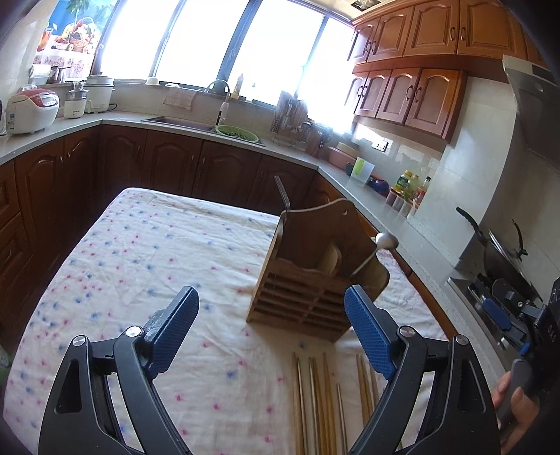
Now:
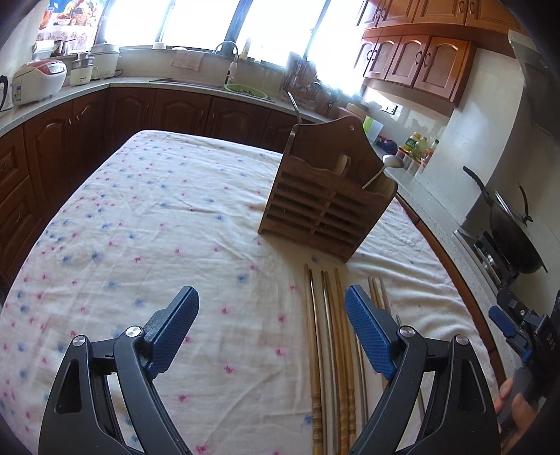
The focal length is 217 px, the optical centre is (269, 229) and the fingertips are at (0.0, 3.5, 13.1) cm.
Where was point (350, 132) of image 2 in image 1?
[342, 217]
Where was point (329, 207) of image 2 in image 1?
[317, 301]
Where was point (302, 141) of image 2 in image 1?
[290, 232]
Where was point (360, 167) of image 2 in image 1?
[351, 252]
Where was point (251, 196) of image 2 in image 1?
[238, 277]
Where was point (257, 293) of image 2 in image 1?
[245, 388]
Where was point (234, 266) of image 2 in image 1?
[223, 362]
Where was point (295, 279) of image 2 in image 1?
[283, 370]
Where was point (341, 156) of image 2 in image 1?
[332, 249]
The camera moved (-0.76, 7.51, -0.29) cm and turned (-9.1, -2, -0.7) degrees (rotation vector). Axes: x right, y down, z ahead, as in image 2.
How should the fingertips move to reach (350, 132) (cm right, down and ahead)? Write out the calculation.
In image 1: (342, 217)
Lens distortion: too large to triangulate
Estimated depth ≈ 25.5 cm
Right of the camera ≈ 10.9 cm
Down from the camera ≈ -13.0 cm
Offset = (right, down, depth) − fingertips = (10.9, -13.0, 25.5) − (0.0, 3.5, 13.1) = (10.9, -16.5, 12.4) cm
Between the fingers? no
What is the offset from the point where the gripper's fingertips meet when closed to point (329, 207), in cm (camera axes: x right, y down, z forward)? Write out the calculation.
In image 1: (317, 301)
Lens distortion: too large to triangulate
Estimated depth ≈ 25.7 cm
Right of the camera ≈ 7.3 cm
Down from the camera ≈ -2.8 cm
Offset = (right, down, depth) − fingertips = (7.3, -2.8, 25.7) − (0.0, 3.5, 13.1) = (7.3, -6.3, 12.6) cm
Between the fingers? no
